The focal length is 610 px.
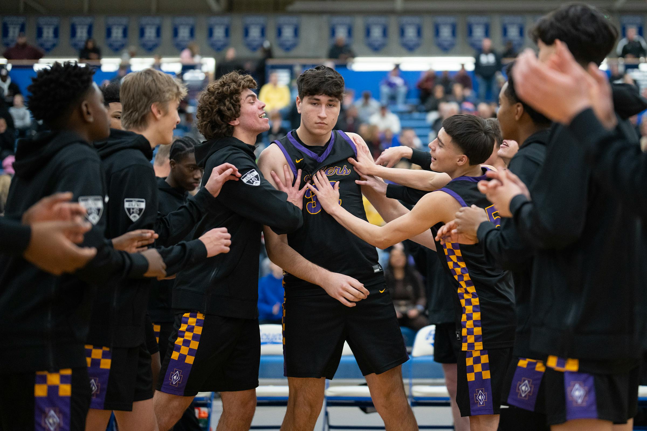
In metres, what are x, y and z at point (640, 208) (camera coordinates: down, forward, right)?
(-0.02, 1.83, 0.95)

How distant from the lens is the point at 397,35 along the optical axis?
84.2ft

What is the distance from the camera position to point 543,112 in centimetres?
265

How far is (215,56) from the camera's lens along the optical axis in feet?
84.3

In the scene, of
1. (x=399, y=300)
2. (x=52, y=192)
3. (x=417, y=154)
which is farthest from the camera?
(x=399, y=300)

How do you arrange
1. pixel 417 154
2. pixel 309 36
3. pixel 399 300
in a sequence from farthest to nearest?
pixel 309 36, pixel 399 300, pixel 417 154

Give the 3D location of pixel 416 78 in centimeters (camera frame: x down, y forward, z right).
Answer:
(-530, 2353, 360)

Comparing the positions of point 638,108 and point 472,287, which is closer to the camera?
point 638,108

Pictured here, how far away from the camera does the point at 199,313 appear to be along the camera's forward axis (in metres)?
3.68

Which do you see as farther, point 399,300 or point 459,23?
point 459,23

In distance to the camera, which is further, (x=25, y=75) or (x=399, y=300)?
(x=25, y=75)

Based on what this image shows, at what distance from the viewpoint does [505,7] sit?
25.9 m

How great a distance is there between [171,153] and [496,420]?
9.87 ft

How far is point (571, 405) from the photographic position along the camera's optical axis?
2195mm

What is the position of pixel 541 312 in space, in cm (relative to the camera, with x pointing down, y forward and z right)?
(37, 229, 82)

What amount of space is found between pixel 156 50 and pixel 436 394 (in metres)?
23.2

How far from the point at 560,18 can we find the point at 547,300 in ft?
3.61

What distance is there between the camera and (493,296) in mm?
3672

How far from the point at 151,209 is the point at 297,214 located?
3.12ft

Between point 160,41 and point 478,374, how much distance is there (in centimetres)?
2465

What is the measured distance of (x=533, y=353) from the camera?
2.47 metres

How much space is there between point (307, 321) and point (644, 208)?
2477 mm

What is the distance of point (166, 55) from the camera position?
2562 cm
